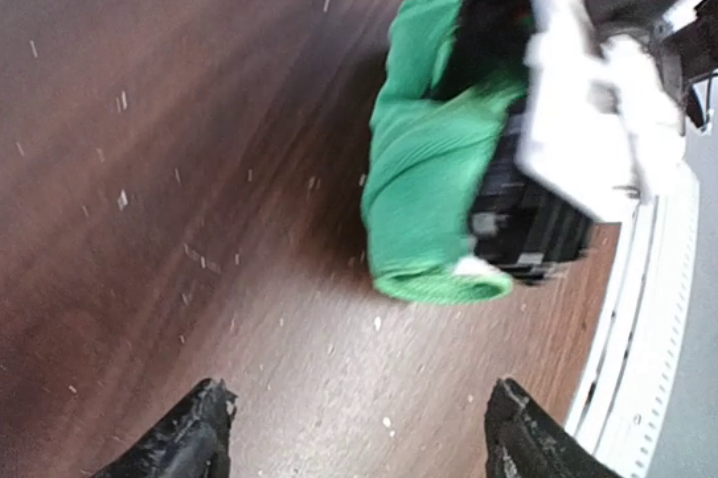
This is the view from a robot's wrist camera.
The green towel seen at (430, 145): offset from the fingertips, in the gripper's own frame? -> 2.8 cm right / 2.8 cm up / 9.5 cm forward
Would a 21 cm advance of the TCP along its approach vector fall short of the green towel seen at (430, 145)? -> no
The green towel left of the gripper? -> no
